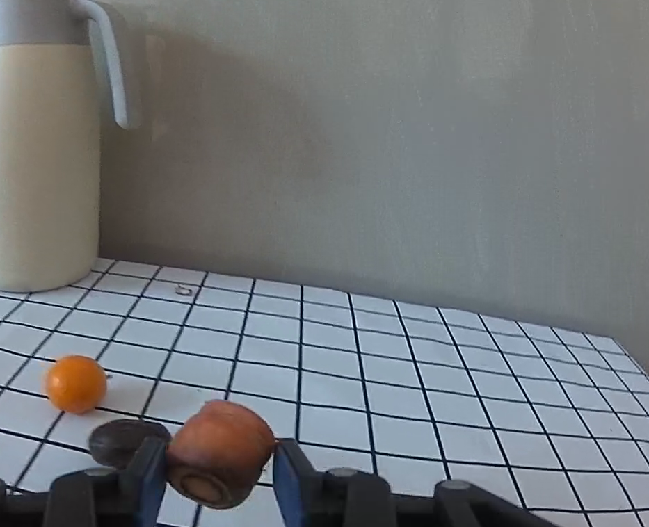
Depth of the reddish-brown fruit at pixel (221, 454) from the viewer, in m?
0.127 metres

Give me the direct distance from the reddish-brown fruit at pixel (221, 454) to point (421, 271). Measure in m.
0.439 metres

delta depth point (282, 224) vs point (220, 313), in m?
0.088 metres

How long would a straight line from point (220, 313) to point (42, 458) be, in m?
0.219 metres

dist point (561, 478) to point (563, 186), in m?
0.324 metres

